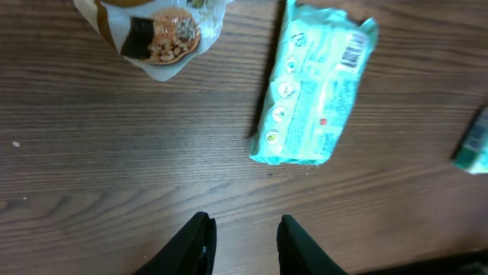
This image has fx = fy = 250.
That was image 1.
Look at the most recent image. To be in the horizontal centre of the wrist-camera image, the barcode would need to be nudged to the left.
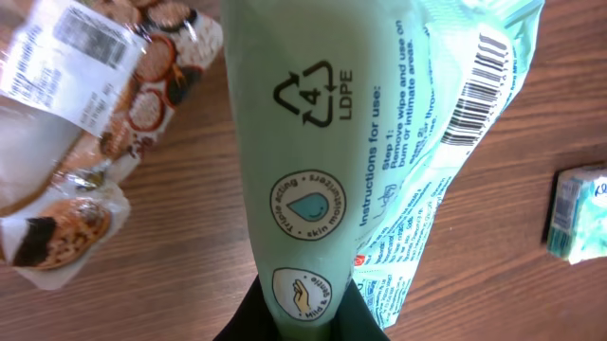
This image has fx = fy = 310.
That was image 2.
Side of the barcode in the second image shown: left.
